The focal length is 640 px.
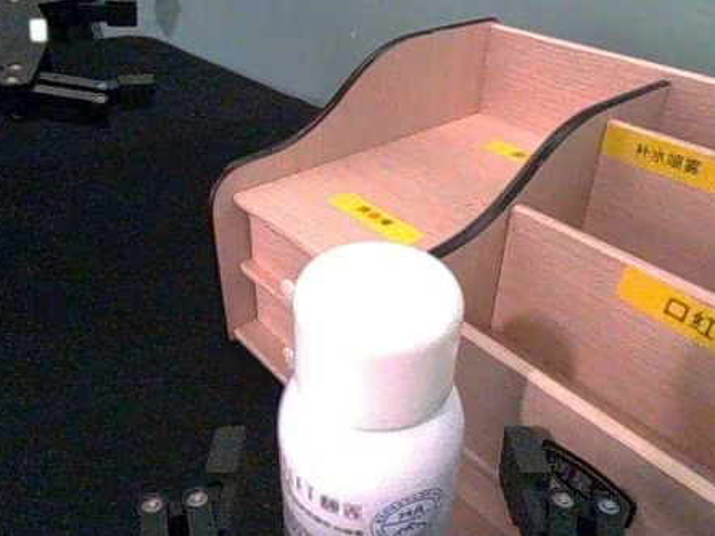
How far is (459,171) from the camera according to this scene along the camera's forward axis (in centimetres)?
31.7

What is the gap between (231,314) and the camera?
323 millimetres

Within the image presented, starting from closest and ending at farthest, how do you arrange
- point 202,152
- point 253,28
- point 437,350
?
1. point 437,350
2. point 202,152
3. point 253,28

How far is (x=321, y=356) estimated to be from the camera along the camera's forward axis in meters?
0.12

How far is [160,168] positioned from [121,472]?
0.29m

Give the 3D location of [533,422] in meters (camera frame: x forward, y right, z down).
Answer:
(0.192, 0.053, 0.046)

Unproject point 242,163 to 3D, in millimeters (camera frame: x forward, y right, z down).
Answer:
(289, -53, -48)

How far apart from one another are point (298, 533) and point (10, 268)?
305 millimetres

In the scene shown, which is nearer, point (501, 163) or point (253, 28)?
point (501, 163)

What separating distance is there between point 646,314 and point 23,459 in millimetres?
254

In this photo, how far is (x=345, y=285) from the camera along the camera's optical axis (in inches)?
5.16

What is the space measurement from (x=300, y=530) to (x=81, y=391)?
18.7 cm

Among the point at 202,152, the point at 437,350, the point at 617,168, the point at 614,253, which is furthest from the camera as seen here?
the point at 202,152

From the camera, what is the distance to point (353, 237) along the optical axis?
0.860 feet

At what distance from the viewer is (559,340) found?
9.78 inches

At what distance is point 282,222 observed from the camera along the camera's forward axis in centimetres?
27.1

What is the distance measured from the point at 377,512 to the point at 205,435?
0.16 m

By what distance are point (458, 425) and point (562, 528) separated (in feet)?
0.11

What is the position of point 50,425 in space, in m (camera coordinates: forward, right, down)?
(0.284, -0.138, 0.071)

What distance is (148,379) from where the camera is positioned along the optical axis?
0.31 metres

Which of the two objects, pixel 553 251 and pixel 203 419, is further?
pixel 203 419

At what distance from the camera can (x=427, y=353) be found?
12.3 cm

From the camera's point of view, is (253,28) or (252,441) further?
(253,28)
